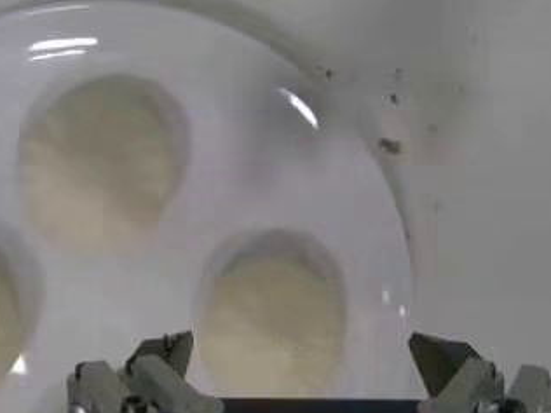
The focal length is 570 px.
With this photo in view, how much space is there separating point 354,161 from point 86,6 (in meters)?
0.167

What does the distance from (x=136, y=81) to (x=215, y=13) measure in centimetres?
6.3

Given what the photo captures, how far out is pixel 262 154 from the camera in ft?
1.068

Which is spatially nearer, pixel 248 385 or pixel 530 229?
pixel 248 385

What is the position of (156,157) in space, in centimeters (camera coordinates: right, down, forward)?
(-6.5, -2.7, 31.4)

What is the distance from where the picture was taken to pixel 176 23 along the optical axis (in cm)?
30.6

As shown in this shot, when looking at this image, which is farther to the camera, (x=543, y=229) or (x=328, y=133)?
(x=543, y=229)

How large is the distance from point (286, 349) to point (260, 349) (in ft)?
0.050

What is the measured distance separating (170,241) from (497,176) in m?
0.211

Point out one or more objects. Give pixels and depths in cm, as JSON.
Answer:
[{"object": "baozi", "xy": [271, 314], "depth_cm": 32.8}]

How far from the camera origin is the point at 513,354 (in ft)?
1.198

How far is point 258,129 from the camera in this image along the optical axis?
324mm

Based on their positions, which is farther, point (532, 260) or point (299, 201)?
point (532, 260)

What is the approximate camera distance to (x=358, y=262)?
1.102 feet

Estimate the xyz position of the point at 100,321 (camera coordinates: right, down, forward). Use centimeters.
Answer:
(-9.4, 6.2, 30.7)

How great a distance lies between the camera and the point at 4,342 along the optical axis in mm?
295

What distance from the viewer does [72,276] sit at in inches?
11.97

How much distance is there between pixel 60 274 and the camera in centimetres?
30.3
